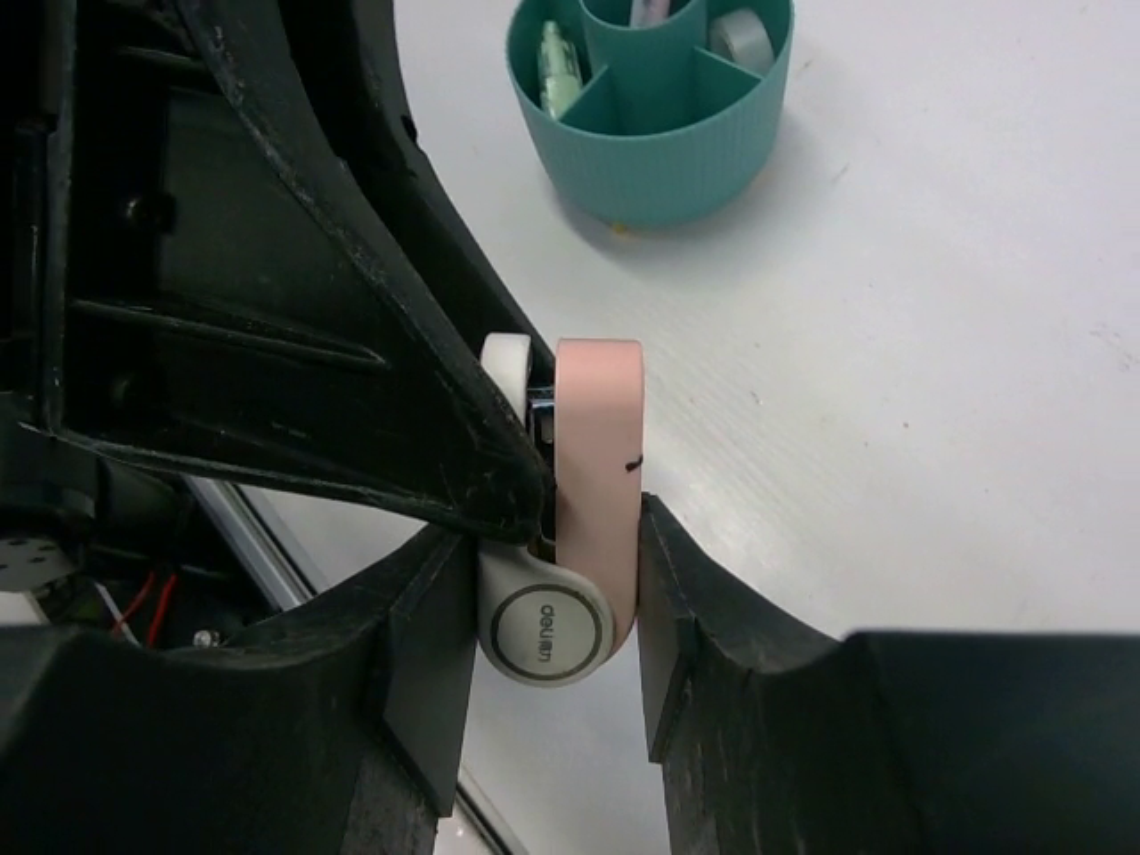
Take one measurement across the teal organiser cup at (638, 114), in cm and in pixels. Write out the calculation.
Real size ~ 13.0 cm
Edges: (524, 114), (779, 114)
Apparent size = 779 - 524 = 255 px
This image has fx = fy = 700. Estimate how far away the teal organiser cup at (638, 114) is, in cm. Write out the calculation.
Depth = focal length * real size / apparent size = 700 * 13.0 / 255 = 35.7 cm
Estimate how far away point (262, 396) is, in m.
0.12
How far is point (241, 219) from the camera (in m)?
0.11
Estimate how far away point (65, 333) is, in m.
0.11
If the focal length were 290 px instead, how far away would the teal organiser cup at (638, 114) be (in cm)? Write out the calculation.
Depth = focal length * real size / apparent size = 290 * 13.0 / 255 = 14.8 cm
